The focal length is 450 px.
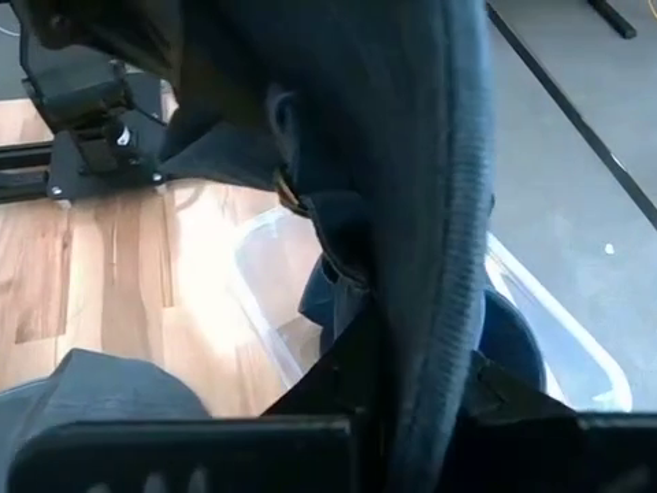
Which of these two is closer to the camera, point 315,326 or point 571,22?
point 315,326

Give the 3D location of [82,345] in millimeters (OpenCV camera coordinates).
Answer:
(-231, 94, 426)

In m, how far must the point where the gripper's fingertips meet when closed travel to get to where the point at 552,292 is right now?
1.536

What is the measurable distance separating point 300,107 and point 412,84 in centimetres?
4.9

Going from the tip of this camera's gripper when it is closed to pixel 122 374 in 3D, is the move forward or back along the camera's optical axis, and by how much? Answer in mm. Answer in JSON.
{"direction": "forward", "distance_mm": 258}

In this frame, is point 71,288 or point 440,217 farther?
point 71,288

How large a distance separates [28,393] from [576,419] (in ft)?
1.333

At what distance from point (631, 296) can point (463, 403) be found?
5.670 feet

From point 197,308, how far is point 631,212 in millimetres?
1811

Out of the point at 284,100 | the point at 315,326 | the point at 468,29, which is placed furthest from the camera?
the point at 315,326

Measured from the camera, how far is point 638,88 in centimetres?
214.6

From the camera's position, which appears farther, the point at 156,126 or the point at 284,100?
the point at 156,126

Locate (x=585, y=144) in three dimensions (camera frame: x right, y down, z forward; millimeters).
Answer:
(1140, -453, 1891)

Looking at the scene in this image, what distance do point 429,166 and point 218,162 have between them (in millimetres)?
102

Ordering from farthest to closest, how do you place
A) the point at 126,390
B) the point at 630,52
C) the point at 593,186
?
the point at 630,52, the point at 593,186, the point at 126,390

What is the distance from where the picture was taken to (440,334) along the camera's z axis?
6.3 centimetres

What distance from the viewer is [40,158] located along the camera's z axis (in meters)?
0.539

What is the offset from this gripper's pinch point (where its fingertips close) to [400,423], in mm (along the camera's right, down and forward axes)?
(-6, 8, -43)

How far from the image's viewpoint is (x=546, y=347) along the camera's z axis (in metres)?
0.300

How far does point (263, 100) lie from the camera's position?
12.9cm

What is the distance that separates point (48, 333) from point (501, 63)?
2363mm

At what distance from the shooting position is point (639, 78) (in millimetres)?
2192

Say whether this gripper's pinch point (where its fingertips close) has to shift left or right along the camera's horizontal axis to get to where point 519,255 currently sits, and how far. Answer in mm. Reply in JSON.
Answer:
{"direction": "right", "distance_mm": 664}

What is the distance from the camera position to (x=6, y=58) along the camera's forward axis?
2104 mm

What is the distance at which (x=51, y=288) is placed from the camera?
46.0cm

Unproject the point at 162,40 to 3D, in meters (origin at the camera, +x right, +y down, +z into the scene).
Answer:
(-0.048, -0.060, 0.130)

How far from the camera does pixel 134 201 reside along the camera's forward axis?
20.73 inches
